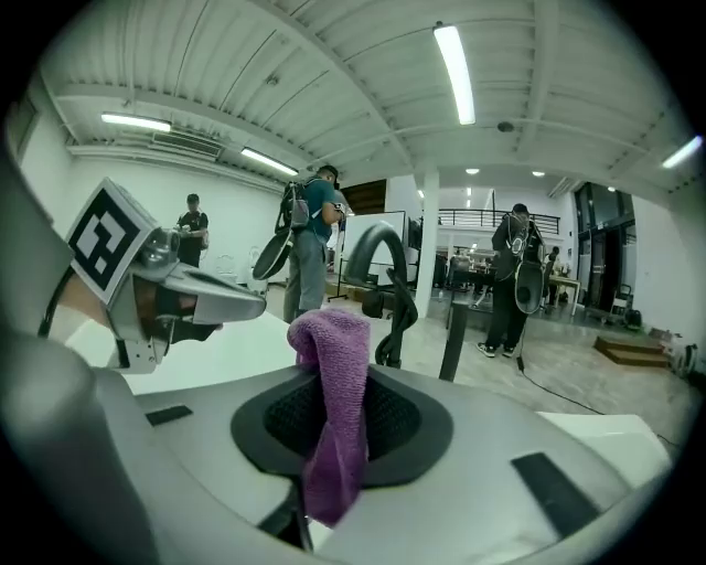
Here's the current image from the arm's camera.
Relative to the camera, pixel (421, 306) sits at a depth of 103.8in.
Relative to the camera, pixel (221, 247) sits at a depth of 122.5in.
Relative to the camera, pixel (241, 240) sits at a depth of 135.5in.
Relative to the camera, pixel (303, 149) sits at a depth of 102.7in.
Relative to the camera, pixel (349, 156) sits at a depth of 110.1in.
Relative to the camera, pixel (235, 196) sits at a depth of 123.6in.
